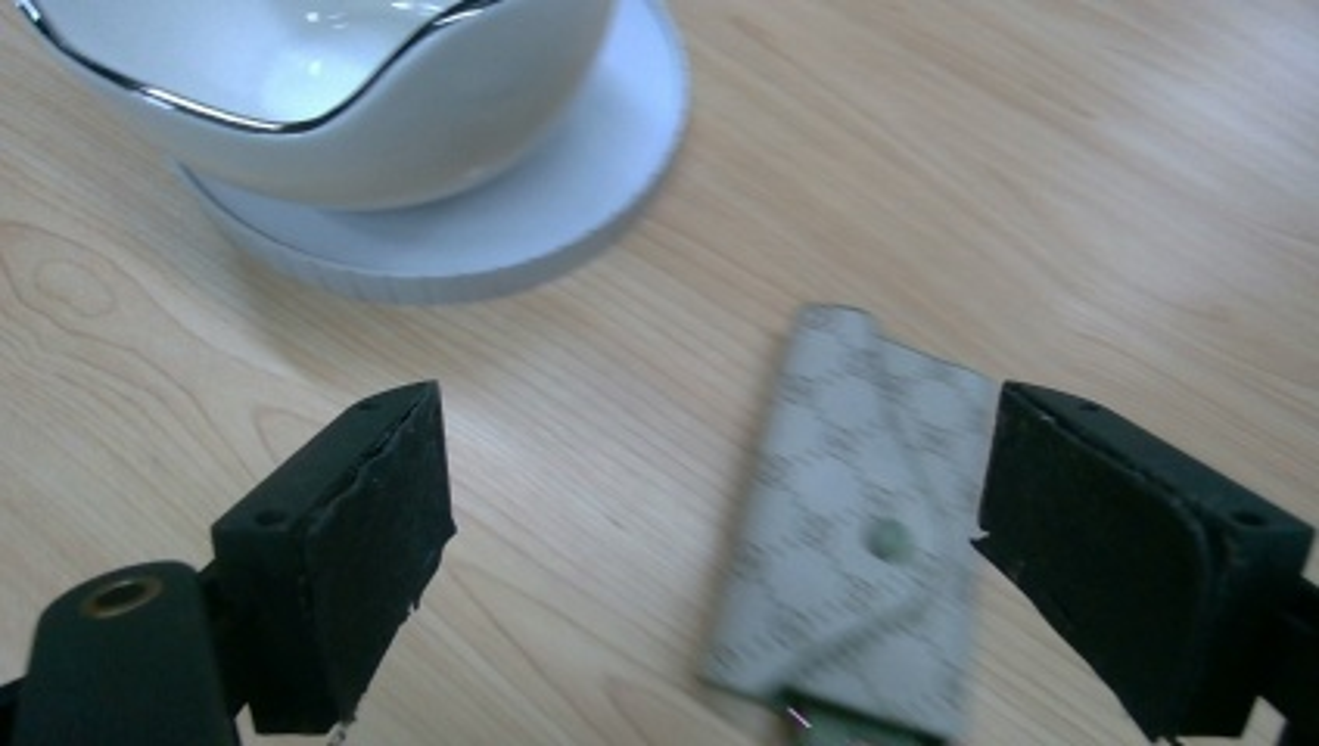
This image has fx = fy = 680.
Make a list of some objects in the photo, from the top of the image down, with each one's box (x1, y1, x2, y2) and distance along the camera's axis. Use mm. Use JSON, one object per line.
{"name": "white ceramic bowl", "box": [19, 0, 613, 208], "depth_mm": 146}
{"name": "white round coaster", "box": [180, 0, 691, 305], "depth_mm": 205}
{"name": "gray patterned pouch", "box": [703, 305, 995, 746], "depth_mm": 158}

